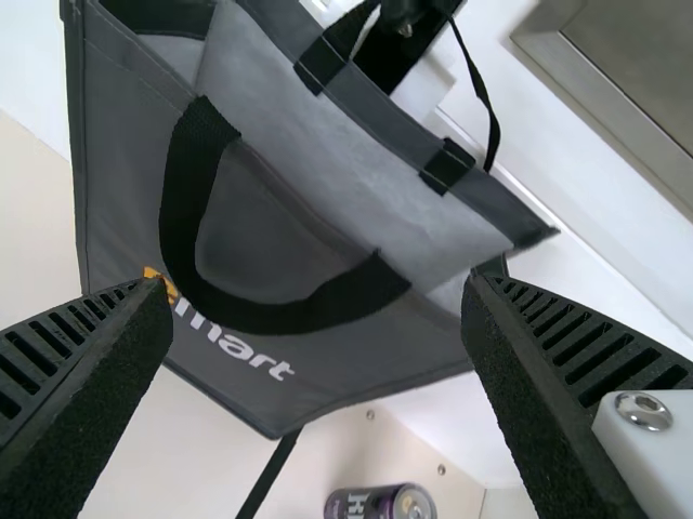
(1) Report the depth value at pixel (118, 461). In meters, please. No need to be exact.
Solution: 0.45
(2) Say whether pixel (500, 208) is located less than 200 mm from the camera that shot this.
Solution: no
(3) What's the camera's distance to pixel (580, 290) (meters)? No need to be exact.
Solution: 0.36
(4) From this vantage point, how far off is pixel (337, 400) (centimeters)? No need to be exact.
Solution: 39
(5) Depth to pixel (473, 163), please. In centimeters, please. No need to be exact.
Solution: 29
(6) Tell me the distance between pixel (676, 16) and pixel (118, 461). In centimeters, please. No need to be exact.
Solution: 66
